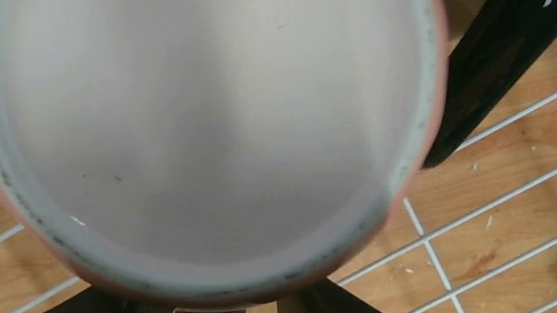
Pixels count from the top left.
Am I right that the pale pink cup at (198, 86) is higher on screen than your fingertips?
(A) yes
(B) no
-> A
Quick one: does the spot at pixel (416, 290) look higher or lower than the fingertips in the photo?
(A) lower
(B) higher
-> A
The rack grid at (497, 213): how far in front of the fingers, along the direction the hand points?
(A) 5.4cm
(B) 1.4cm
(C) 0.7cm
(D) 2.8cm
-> A
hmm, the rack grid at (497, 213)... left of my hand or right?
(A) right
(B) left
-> A
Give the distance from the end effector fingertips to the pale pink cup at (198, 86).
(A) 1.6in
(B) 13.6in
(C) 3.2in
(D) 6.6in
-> C
